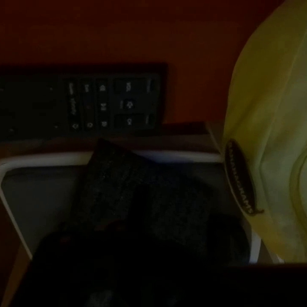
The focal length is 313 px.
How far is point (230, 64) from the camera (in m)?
0.216
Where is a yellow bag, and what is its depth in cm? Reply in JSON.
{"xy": [290, 119], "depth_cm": 17.8}
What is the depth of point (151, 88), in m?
0.194
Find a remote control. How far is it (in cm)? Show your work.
Position in the image: (30, 105)
Opposite edges: (32, 66), (36, 138)
Size in pixels = √((36 - 32)² + (138 - 66)²) = 72 px
True size ≈ 4.2 cm
Distance from the camera = focal length × true size / size in pixels = 313 × 4.2 / 72 = 18.3 cm
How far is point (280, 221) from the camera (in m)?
0.197
